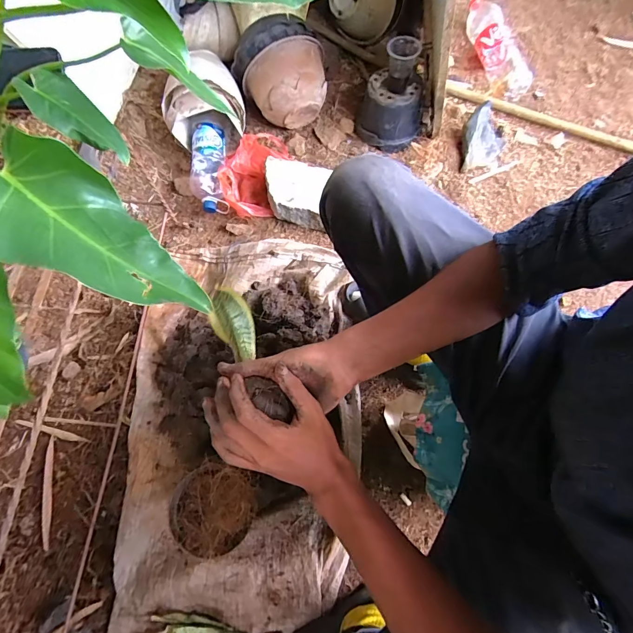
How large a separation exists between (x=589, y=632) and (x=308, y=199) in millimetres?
822

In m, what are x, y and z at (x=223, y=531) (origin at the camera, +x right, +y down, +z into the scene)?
(-0.153, 0.356, 0.611)

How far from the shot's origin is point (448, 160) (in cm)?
94.4

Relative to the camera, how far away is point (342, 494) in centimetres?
35.9

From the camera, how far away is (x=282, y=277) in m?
0.884

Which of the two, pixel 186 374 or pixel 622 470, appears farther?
pixel 186 374

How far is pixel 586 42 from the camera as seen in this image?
3.435 feet

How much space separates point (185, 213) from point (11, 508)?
766 mm

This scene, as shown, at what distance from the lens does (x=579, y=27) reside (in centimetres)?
106.4

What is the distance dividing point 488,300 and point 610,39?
120.8 centimetres

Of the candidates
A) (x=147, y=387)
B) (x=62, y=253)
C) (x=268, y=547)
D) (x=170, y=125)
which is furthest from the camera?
(x=170, y=125)

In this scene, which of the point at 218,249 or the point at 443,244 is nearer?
the point at 443,244

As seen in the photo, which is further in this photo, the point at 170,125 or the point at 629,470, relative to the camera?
the point at 170,125

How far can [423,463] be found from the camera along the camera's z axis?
0.649m

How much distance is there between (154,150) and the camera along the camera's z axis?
100.5 cm

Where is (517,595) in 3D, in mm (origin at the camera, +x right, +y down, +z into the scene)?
(194, 268, 356)

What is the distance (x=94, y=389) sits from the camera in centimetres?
83.0

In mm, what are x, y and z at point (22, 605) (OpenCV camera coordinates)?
(-569, 558, 715)

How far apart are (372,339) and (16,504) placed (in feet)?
2.932

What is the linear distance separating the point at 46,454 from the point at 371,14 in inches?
53.69

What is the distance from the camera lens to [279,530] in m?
0.720

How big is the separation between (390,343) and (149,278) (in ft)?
0.774

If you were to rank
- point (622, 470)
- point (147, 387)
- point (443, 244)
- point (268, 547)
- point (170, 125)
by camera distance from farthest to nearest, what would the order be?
point (170, 125) > point (147, 387) > point (268, 547) > point (443, 244) > point (622, 470)
